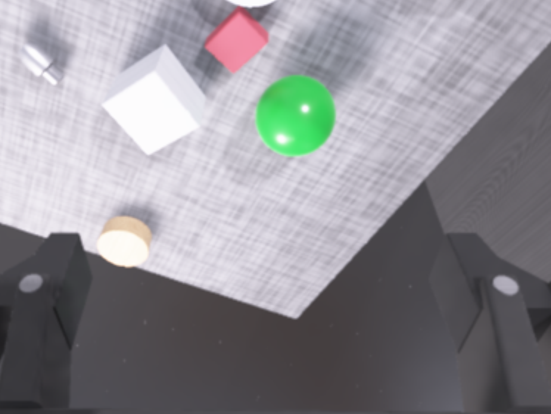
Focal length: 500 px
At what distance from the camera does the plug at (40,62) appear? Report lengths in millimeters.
That's 339 mm.
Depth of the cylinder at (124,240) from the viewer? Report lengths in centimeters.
The depth is 45.8 cm.
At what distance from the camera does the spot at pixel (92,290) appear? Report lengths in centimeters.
The depth is 200.2 cm.
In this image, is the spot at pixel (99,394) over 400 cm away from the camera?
no
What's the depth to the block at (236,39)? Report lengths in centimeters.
That's 33.2 cm.
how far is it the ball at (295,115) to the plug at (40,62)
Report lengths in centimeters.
About 18.7 cm, straight-line.
